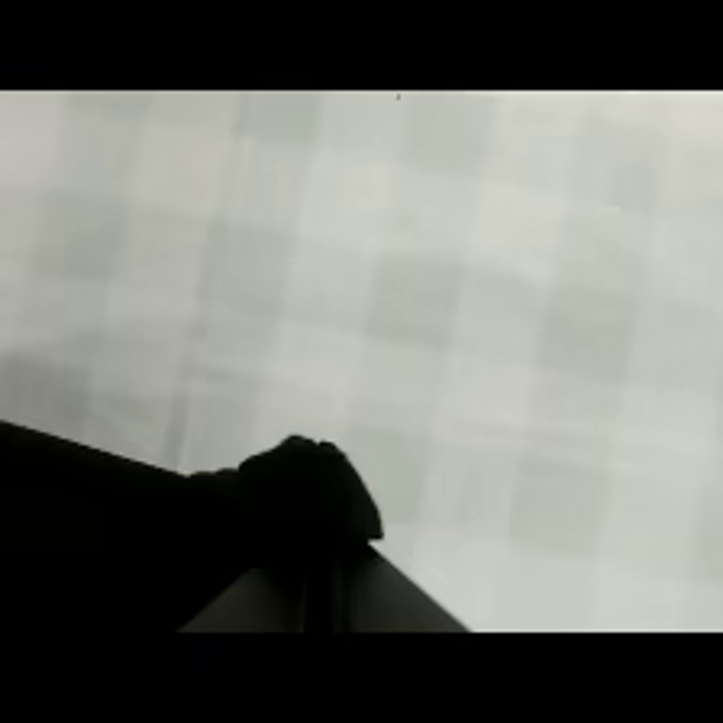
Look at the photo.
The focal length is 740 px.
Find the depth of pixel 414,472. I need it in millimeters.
~329 millimeters
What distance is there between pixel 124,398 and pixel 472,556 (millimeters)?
~171 millimeters
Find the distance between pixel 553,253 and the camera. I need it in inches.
~13.2 inches
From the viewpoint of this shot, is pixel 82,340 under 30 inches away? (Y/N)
Y
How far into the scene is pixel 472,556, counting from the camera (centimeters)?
~32.4 centimeters
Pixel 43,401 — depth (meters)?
~0.340 meters
